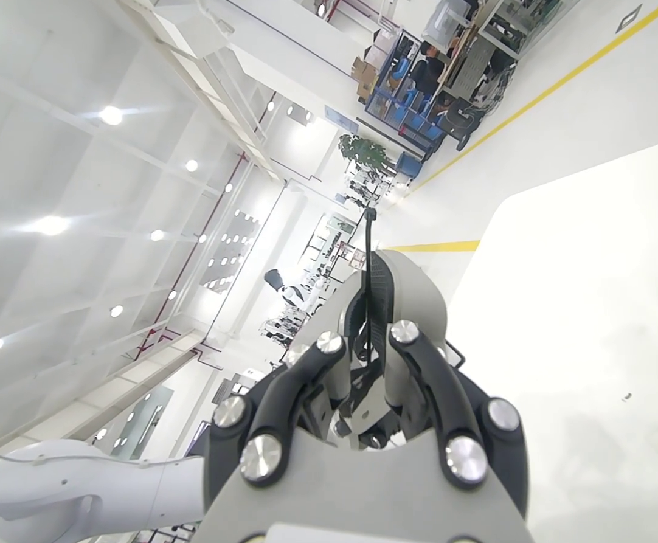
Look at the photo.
Is the surface at [389, 82] more in the foreground than the surface at [113, 518]?
no
What is the depth separation between the surface at [427, 184] and the surface at [370, 12], the farther of the two? A rough figure will do.
around 1.1 metres
The surface at [124, 67] and the surface at [113, 518]: distance? A rough figure will do.
around 6.0 metres
Quick one: the surface at [124, 67] or the surface at [508, 391], which is farther out from the camera?
the surface at [124, 67]
Please give distance of the surface at [389, 82] from the surface at [427, 184]. A rough figure will do.
around 1.7 metres
Camera distance of the surface at [250, 171]? A rough figure will do.
around 7.7 metres
